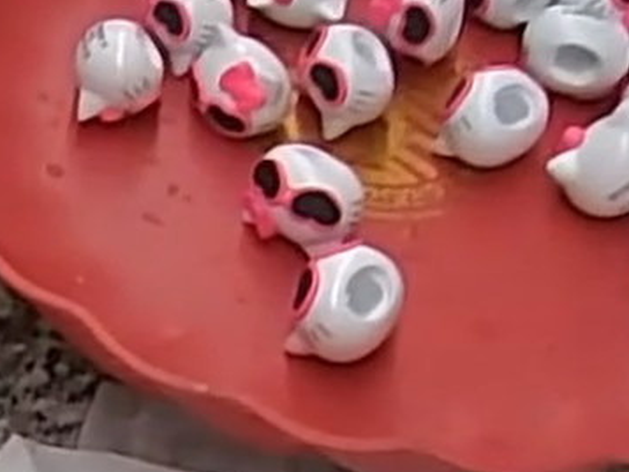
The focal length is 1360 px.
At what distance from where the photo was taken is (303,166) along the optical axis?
0.307 meters

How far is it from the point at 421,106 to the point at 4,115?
0.350 feet

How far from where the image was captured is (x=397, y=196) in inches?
13.23

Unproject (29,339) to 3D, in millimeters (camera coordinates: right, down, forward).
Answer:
(-63, 23, 297)

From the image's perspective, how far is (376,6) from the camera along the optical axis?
35.1 cm

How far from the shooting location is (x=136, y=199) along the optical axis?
1.062ft

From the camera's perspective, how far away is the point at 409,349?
311 millimetres

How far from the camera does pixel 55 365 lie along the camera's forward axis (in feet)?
0.960

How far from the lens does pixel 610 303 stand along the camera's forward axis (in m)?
0.326

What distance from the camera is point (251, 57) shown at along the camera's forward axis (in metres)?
0.327

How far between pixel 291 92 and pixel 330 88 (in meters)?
0.010

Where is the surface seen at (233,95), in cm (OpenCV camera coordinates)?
(-1.9, -3.4, 32.7)

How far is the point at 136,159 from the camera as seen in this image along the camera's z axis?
33.2 cm

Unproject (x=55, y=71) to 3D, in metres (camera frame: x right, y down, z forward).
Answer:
(-0.066, -0.042, 0.343)
